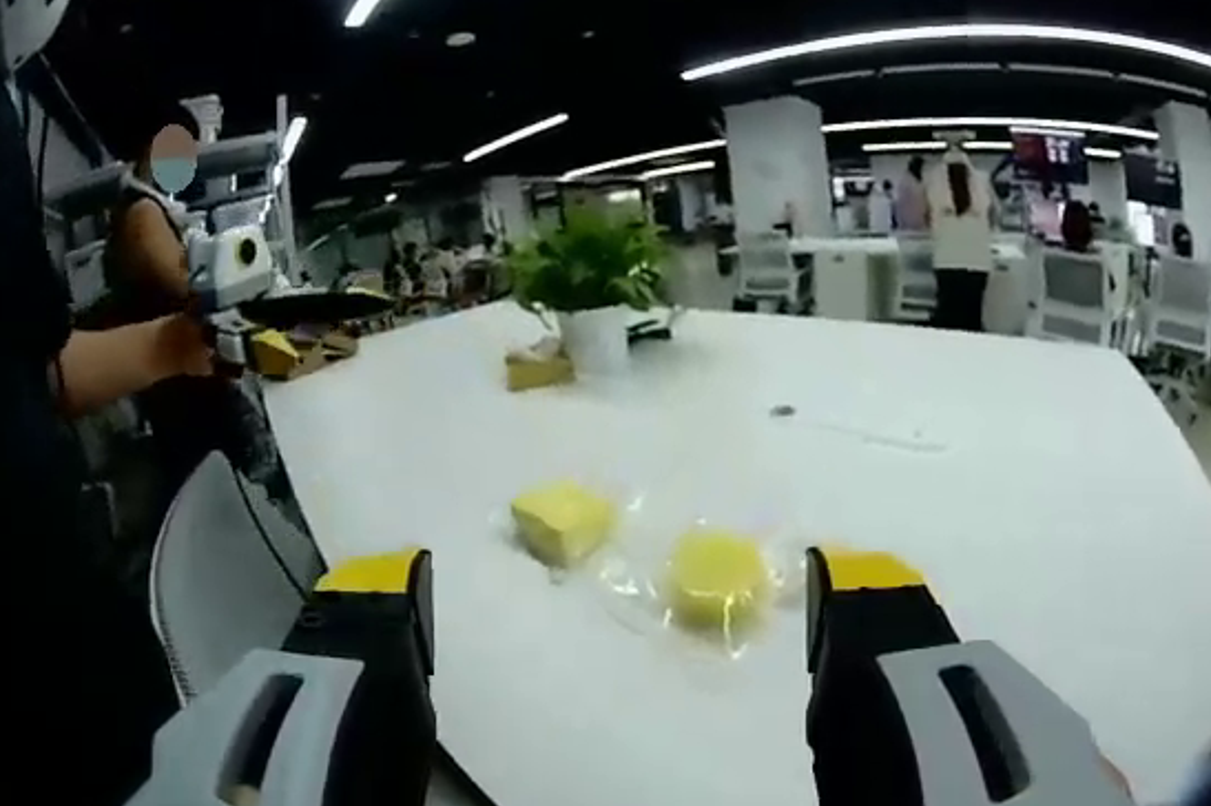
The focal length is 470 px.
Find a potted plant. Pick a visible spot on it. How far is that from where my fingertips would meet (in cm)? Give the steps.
Where the fingertips would meet: pixel (656, 539), depth ~ 12.8 cm
Potted plant: pixel (592, 269), depth ~ 88.6 cm
Ahead = object depth - fingertip depth = 88.6 - 12.8 = 75.8 cm
Right of the fingertips ~ -5.9 cm
Down from the fingertips ~ -20.8 cm
Total distance = sqrt(ahead**2 + right**2 + down**2) = sqrt(75.8**2 + (-5.9)**2 + (-20.8)**2) = 78.8 cm
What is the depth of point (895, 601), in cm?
7.2
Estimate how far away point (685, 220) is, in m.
5.530
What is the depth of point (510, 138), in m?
5.113
